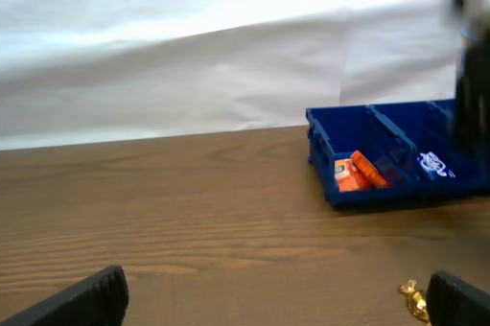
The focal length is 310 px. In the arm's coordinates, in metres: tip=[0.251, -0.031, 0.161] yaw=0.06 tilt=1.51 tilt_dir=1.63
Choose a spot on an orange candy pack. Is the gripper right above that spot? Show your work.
Orange candy pack: pixel (357, 174)
Going straight down, the gripper lands: below the image
Error right in the image ~ 0.091 m
Error up in the image ~ 0.292 m
Image right, in the arm's axes = (cos(yaw), sin(yaw)) = (cos(0.06), sin(0.06)) = (0.998, 0.060)
Image up, in the arm's axes = (-sin(yaw), cos(yaw)) = (-0.060, 0.998)
Move = error right * image right + error up * image up = 0.091 * (0.998, 0.060) + 0.292 * (-0.060, 0.998) = (0.073, 0.297) m
Goal = tip + move = (0.251, -0.031) + (0.073, 0.297) = (0.324, 0.266) m
Length of the move = sqrt(0.073**2 + 0.297**2) = 0.306 m
Lined up (within 0.02 m)? 0.306 >= 0.02, so no
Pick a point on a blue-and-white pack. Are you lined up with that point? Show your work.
Blue-and-white pack: pixel (434, 165)
Going straight down, the gripper lands: below the image
Error right in the image ~ 0.198 m
Error up in the image ~ 0.316 m
Image right, in the arm's axes = (cos(yaw), sin(yaw)) = (cos(0.06), sin(0.06)) = (0.998, 0.060)
Image up, in the arm's axes = (-sin(yaw), cos(yaw)) = (-0.060, 0.998)
Move = error right * image right + error up * image up = 0.198 * (0.998, 0.060) + 0.316 * (-0.060, 0.998) = (0.179, 0.327) m
Goal = tip + move = (0.251, -0.031) + (0.179, 0.327) = (0.430, 0.296) m
Length of the move = sqrt(0.179**2 + 0.327**2) = 0.373 m
Lined up (within 0.02 m)? 0.373 >= 0.02, so no
